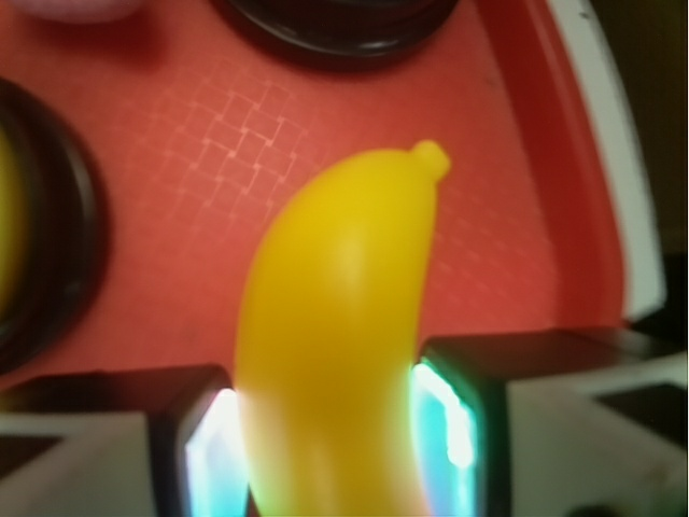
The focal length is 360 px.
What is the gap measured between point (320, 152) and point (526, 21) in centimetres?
8.1

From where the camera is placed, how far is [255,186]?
107 mm

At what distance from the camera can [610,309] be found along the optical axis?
117 millimetres

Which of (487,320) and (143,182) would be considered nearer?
(143,182)

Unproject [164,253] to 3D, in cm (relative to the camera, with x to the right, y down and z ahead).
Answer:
(-4.8, -0.3, 10.3)

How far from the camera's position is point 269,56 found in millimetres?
106

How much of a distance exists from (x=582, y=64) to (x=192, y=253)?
166 mm

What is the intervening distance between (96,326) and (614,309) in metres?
0.168

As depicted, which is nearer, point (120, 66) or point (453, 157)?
point (120, 66)

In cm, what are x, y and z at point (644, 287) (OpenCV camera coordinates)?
(13.6, 1.0, 14.1)

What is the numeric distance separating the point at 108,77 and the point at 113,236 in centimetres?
4.7

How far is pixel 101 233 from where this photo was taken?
100 millimetres

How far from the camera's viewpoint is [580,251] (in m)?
0.120

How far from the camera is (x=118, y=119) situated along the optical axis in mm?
99

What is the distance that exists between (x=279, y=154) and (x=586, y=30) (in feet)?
0.461

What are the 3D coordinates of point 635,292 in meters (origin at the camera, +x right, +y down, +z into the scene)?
(0.130, 0.012, 0.140)

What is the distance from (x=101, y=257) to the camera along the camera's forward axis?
0.327 feet

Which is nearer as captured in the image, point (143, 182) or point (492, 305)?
point (143, 182)

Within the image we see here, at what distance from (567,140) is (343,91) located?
0.076m

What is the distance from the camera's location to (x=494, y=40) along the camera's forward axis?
0.387ft

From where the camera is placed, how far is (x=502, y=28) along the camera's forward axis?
0.376ft
